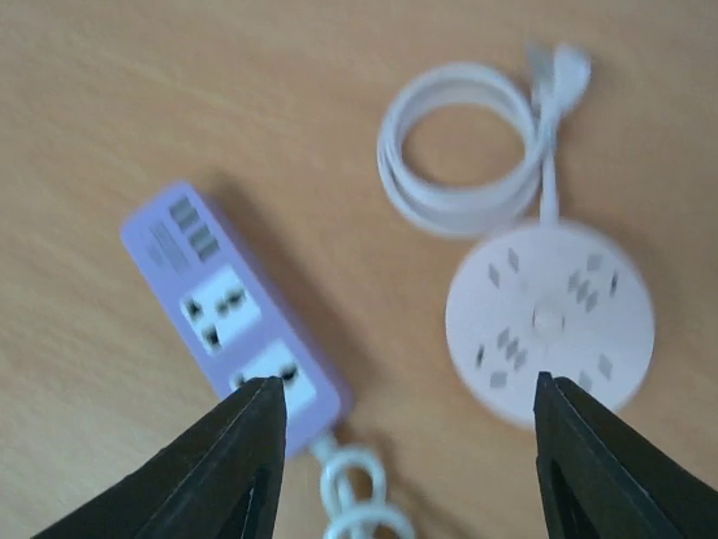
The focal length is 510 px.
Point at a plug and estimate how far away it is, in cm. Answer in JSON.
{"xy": [234, 320], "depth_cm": 26.3}
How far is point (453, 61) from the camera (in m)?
0.331
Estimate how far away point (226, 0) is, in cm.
36.3
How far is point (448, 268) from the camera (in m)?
0.292
